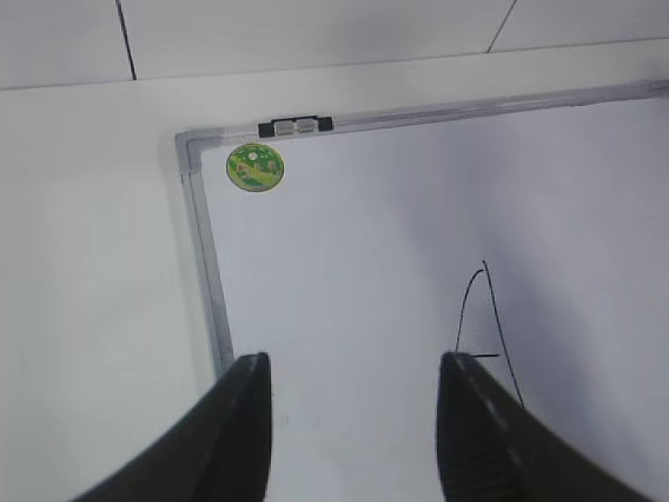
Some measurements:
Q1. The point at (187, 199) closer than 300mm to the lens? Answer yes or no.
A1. no

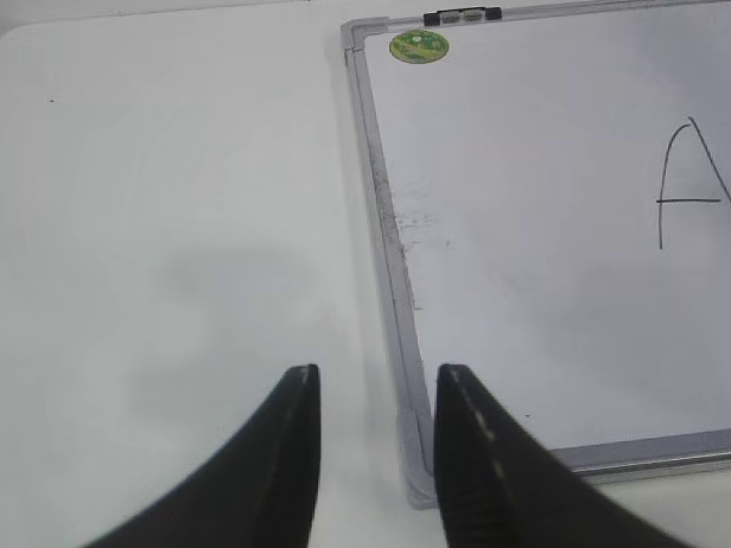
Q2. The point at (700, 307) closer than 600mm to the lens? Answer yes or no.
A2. yes

